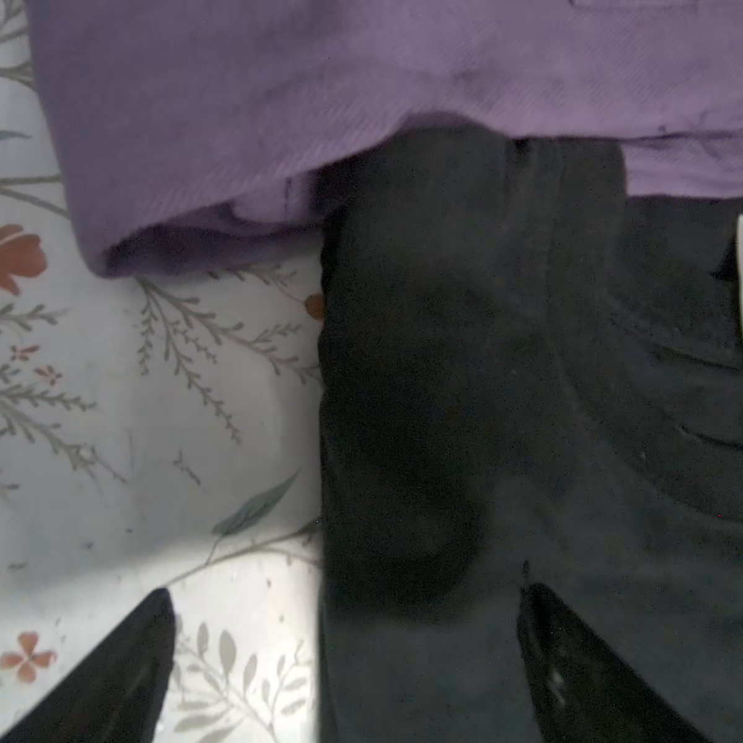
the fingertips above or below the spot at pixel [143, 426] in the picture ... Below.
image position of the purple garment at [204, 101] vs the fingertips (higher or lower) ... Higher.
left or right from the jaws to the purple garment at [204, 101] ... Left.
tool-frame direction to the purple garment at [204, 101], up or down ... Up.
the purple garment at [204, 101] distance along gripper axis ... 1.4 inches.
